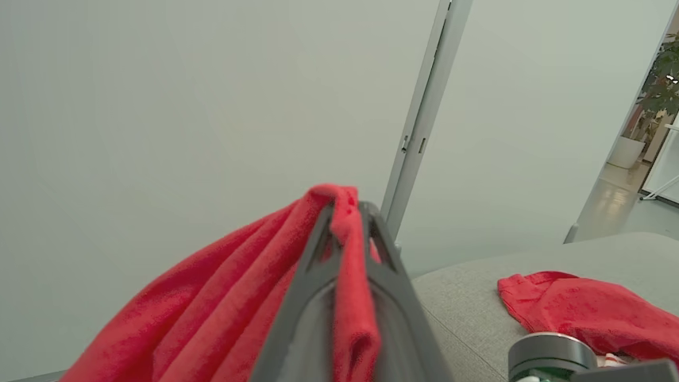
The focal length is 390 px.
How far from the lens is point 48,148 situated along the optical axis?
1.501ft

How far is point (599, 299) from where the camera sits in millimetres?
470

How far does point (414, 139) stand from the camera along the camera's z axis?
2.665 feet

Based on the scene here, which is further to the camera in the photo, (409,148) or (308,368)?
(409,148)

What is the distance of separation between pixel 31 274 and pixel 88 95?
0.26 metres

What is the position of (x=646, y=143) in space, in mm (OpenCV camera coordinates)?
(3112, -484, 3826)

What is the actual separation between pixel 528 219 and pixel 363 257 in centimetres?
126.1

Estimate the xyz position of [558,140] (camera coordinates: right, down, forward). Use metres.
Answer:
(0.633, -0.145, 1.106)

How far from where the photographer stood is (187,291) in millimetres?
119

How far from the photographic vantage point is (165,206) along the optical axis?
1.872 ft

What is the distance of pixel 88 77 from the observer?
17.68 inches

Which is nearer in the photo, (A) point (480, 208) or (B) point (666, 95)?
(A) point (480, 208)

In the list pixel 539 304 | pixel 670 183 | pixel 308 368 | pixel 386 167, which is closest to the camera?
pixel 308 368

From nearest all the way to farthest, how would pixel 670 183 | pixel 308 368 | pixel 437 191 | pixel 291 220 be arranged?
1. pixel 308 368
2. pixel 291 220
3. pixel 437 191
4. pixel 670 183

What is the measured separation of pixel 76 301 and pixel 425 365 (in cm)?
64.2

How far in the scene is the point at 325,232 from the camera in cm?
9.4

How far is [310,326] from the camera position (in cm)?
7.1

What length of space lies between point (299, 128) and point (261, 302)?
1.850ft

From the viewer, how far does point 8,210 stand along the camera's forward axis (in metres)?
0.46

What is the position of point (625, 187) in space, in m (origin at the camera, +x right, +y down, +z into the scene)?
(2.961, -0.042, 3.930)

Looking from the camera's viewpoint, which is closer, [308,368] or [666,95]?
[308,368]

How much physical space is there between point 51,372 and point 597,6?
1.38 meters
